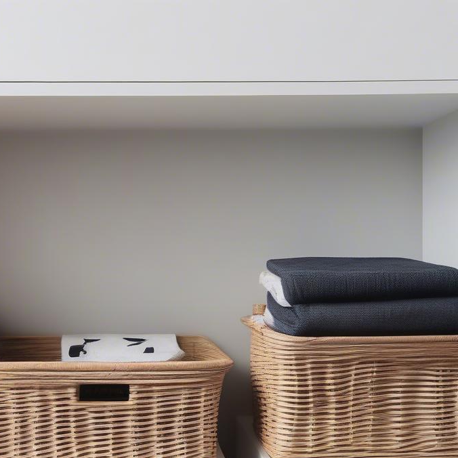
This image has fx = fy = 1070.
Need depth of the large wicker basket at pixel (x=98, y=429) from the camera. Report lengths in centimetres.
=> The large wicker basket at pixel (x=98, y=429) has a depth from the camera of 156 centimeters.
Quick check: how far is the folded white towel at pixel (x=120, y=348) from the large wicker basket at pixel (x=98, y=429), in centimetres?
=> The actual distance between the folded white towel at pixel (x=120, y=348) and the large wicker basket at pixel (x=98, y=429) is close to 18 centimeters.
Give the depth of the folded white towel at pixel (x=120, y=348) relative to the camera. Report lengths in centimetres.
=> The distance from the camera to the folded white towel at pixel (x=120, y=348) comes out to 169 centimeters.
